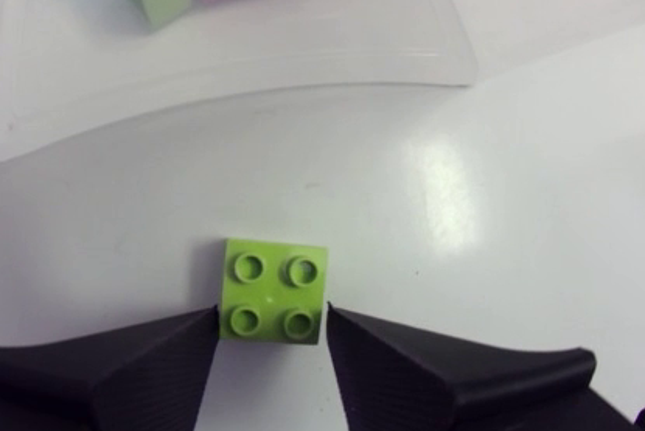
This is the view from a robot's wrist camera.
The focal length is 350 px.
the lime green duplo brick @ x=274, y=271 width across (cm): 3
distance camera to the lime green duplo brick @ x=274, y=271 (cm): 10
